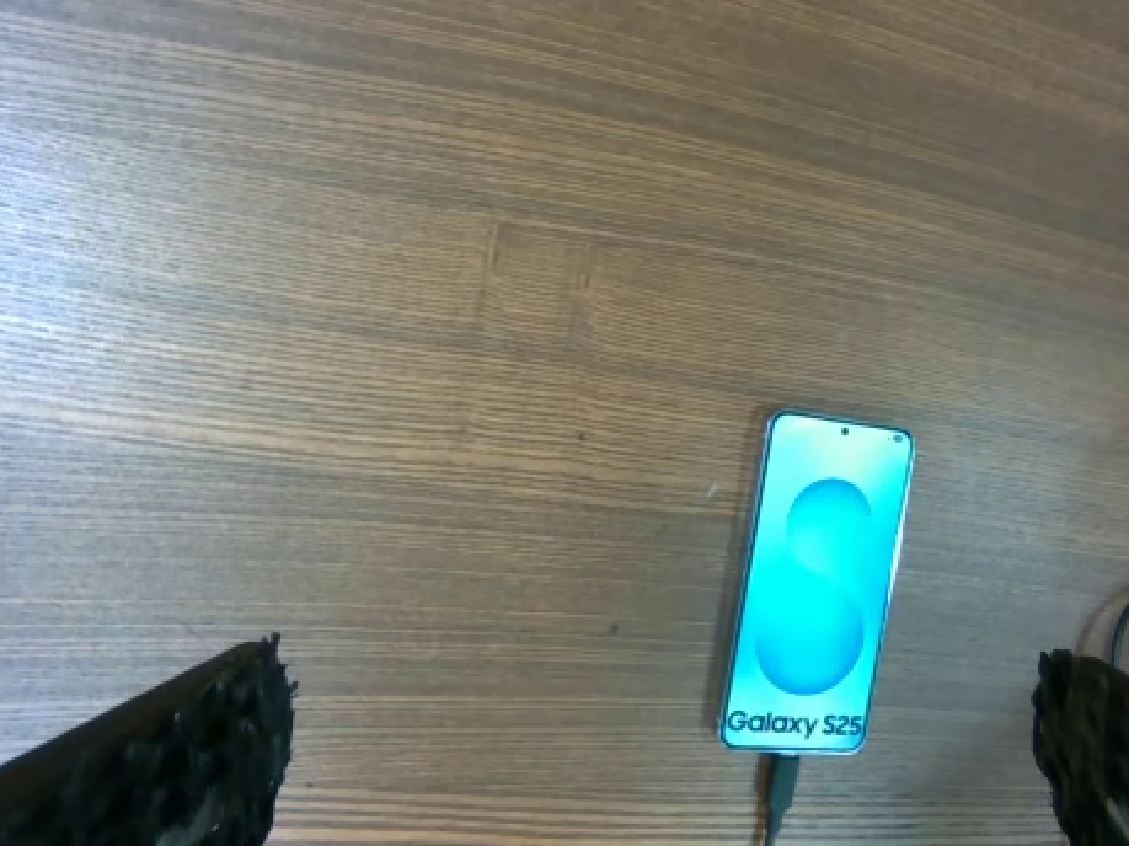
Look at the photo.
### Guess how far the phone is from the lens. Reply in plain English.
I'd say 34.3 cm.

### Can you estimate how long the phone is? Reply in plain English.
Approximately 14.5 cm.

